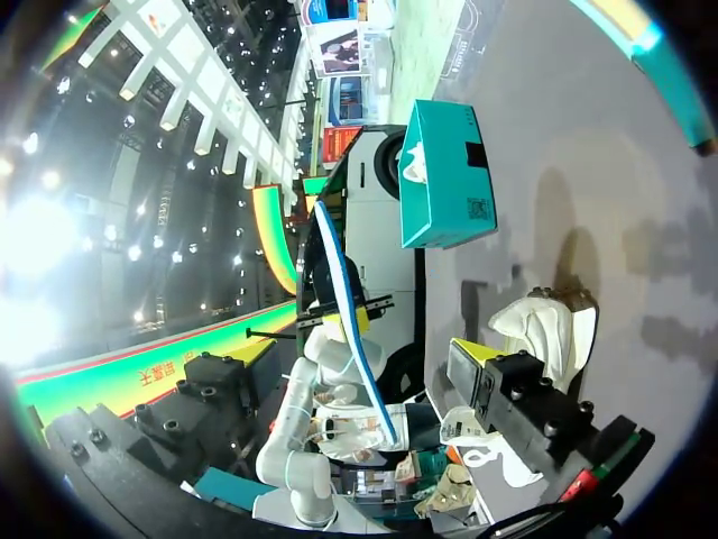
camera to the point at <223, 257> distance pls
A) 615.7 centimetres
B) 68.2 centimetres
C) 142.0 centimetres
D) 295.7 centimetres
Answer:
A
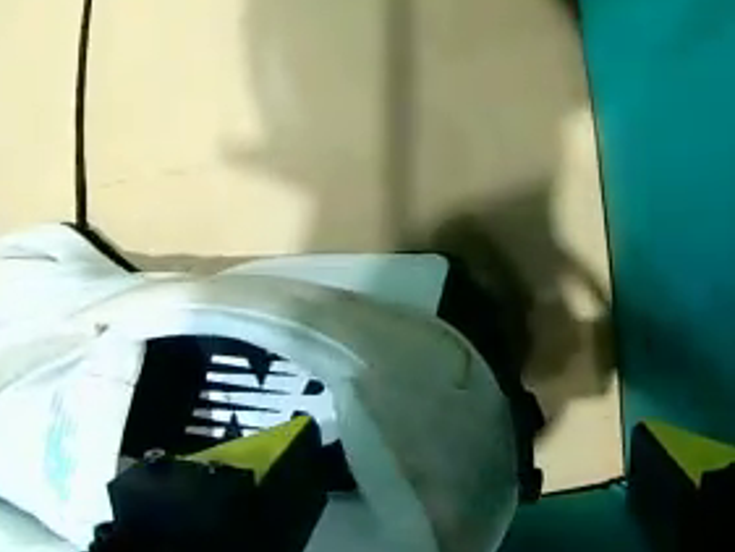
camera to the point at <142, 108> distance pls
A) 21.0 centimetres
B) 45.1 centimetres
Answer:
A
